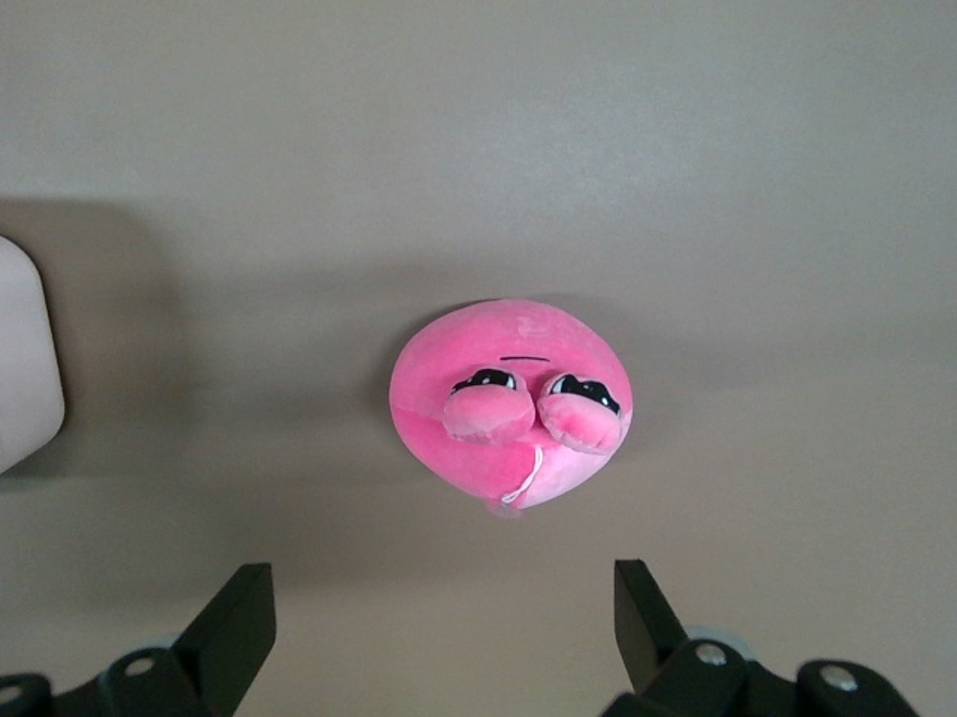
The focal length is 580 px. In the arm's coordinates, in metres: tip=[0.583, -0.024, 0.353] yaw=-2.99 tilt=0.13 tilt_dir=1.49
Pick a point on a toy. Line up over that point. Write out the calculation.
Toy: pixel (509, 398)
Where the gripper would land: (469, 390)
Gap right in the picture ≈ 0.023 m
Gap up in the picture ≈ -0.002 m
Picture right, in the arm's axes = (cos(yaw), sin(yaw)) = (cos(-2.99), sin(-2.99)) = (-0.989, -0.151)
Picture up, in the arm's axes = (-sin(yaw), cos(yaw)) = (0.151, -0.989)
Move = gap right × picture right + gap up × picture up = 0.023 × (-0.989, -0.151) + (-0.002) × (0.151, -0.989) = (-0.023, -0.001) m
Target = tip + move = (0.583, -0.024) + (-0.023, -0.001) = (0.560, -0.025) m
Distance to move = √((-0.023)² + (-0.001)²) = 0.023 m
Lined up to begin with (within 0.02 m)? 0.023 ≥ 0.02, so no
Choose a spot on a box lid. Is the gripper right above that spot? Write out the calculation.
Box lid: pixel (23, 359)
Where the gripper would land: (469, 390)
Gap right in the picture ≈ -0.351 m
Gap up in the picture ≈ -0.005 m (measured parallel to the ground, though from here the point appears above the landing spot)
Picture right, in the arm's axes = (cos(yaw), sin(yaw)) = (cos(-2.99), sin(-2.99)) = (-0.989, -0.151)
Picture up, in the arm's axes = (-sin(yaw), cos(yaw)) = (0.151, -0.989)
Move = gap right × picture right + gap up × picture up = -0.351 × (-0.989, -0.151) + (-0.005) × (0.151, -0.989) = (0.346, 0.058) m
Target = tip + move = (0.583, -0.024) + (0.346, 0.058) = (0.929, 0.034) m
Distance to move = √(0.346² + 0.058²) = 0.351 m
Lined up (within 0.02 m)? 0.351 ≥ 0.02, so no
